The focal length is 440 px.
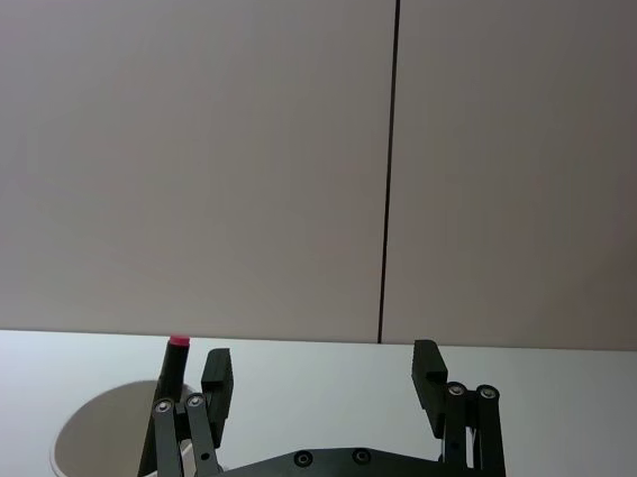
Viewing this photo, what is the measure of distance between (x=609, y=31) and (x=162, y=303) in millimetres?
556

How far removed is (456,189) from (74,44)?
0.425m

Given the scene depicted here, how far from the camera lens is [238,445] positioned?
0.414 m

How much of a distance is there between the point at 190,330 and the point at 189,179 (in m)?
0.198

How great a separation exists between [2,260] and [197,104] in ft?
1.079

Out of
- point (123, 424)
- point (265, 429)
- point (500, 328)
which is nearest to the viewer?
point (123, 424)

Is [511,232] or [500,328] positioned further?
[500,328]

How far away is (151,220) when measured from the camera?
0.509 m

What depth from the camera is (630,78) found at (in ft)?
1.362

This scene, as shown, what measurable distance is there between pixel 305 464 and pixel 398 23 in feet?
1.364

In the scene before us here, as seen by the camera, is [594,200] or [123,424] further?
[594,200]

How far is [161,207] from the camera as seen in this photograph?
0.502m

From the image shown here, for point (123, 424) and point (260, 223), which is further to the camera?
point (260, 223)

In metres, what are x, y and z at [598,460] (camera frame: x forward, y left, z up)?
(0.399, -0.249, -0.198)

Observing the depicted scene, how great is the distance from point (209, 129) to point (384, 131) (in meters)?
0.184

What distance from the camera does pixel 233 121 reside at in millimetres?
461

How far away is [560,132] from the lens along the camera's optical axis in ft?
1.439

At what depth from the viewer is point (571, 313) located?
1.671ft

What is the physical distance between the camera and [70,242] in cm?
52.8

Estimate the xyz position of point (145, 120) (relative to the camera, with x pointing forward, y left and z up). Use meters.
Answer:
(0.467, 0.186, 0.127)

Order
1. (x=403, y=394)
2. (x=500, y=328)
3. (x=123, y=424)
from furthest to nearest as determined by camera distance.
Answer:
(x=500, y=328), (x=403, y=394), (x=123, y=424)

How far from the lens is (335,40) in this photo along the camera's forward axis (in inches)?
16.73

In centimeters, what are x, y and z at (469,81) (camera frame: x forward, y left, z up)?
(42.8, -14.7, 15.4)
